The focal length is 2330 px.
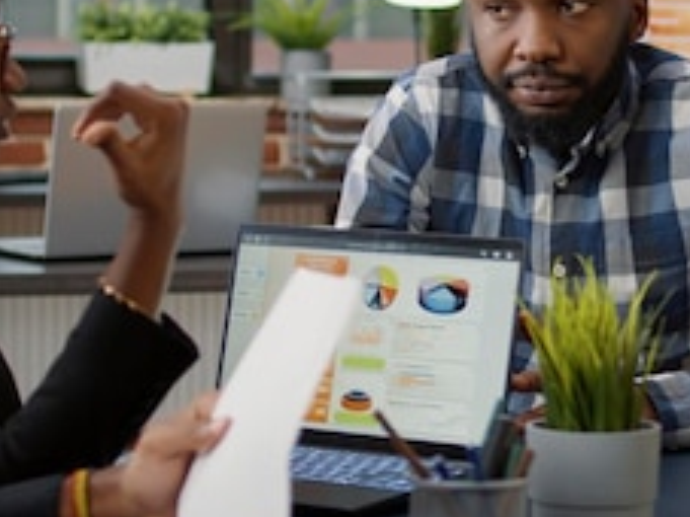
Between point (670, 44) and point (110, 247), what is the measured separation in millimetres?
1851

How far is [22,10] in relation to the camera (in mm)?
7080

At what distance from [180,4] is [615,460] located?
5386 mm

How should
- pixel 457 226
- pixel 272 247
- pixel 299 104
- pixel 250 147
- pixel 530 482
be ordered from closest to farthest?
1. pixel 530 482
2. pixel 272 247
3. pixel 457 226
4. pixel 250 147
5. pixel 299 104

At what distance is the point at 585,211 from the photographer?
2.72 metres

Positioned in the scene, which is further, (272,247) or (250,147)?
(250,147)

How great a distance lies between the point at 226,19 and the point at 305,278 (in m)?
5.58

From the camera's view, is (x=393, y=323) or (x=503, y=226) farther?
(x=503, y=226)

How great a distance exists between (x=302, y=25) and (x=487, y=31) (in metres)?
4.31

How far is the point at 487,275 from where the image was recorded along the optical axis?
7.19ft

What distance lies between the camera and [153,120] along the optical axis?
2158 millimetres

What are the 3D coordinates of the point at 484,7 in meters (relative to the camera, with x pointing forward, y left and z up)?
(2.69, -0.16, 0.29)

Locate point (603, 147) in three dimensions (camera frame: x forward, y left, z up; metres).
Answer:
(2.70, -0.30, 0.13)

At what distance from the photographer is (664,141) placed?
2708 millimetres

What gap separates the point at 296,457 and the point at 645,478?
0.45m

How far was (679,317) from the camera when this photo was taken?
2706 millimetres

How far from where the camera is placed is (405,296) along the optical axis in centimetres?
222

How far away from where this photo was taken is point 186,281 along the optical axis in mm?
4460

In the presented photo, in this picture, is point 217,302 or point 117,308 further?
point 217,302

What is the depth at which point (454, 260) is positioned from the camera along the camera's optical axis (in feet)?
7.24

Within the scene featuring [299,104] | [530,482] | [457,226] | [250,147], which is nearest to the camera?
[530,482]

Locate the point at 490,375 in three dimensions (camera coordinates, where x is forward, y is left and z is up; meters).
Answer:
(2.18, -0.14, -0.11)

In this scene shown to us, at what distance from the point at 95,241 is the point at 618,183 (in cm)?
194
